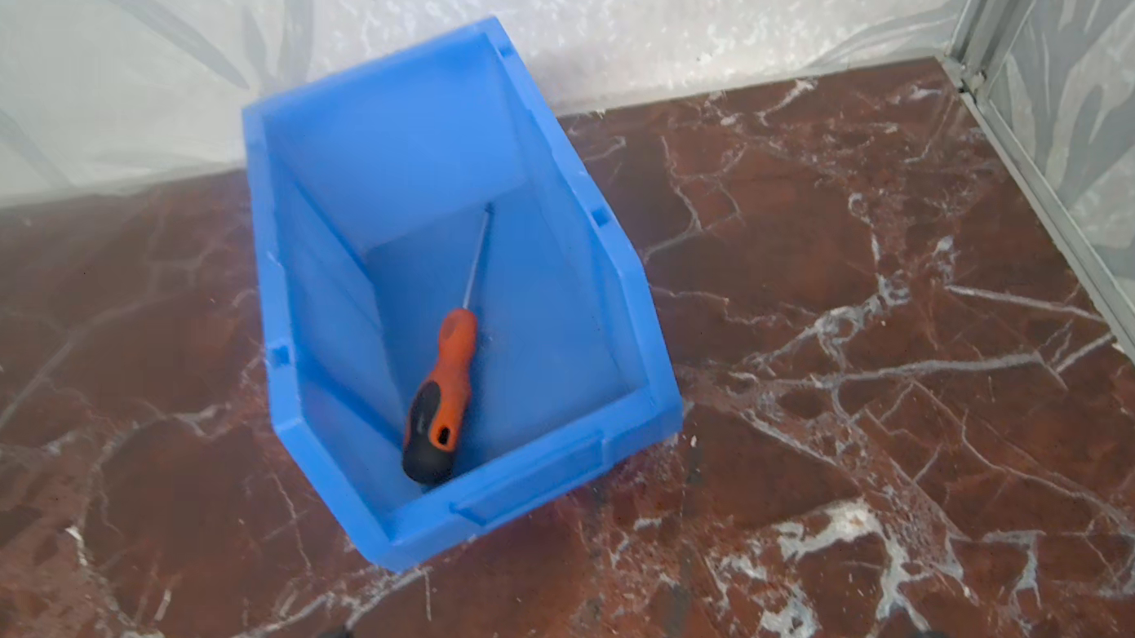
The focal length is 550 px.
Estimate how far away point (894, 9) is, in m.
0.45
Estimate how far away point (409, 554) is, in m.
0.25
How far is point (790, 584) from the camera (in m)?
0.27
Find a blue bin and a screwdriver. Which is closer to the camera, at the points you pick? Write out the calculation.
Blue bin: pixel (384, 152), depth ≈ 34.5 cm
Screwdriver: pixel (439, 404), depth ≈ 29.2 cm
Compare the depths: 29.2 < 34.5
Closer: screwdriver
